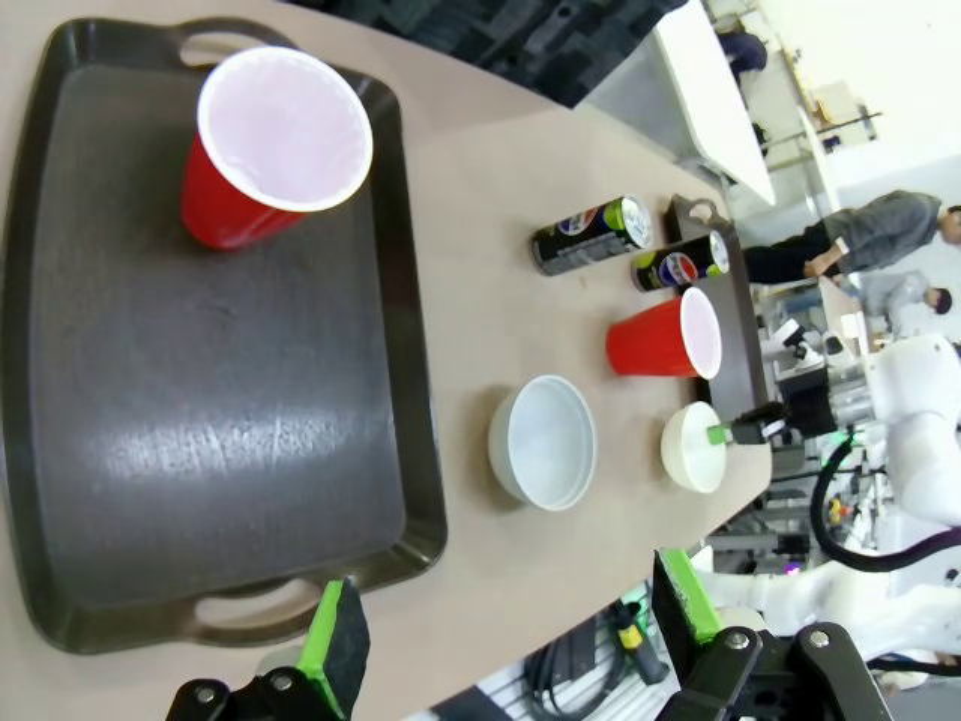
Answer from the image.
**Question:** Give your best guess for how wide the dark can seen at 611,229 is. Answer in m.
**Answer:** 0.047m

**Question:** Work out whether the dark can seen at 611,229 or the tray seen at 218,421 is the more distant one.
**Answer:** the dark can

**Question:** Tell me how far into the scene the cup seen at 281,150 sits, measured from the camera. Answer in m.
**Answer:** 0.297m

**Question:** From this vantage point, how far off is the white bowl seen at 542,442, in m?
**Answer:** 0.488m

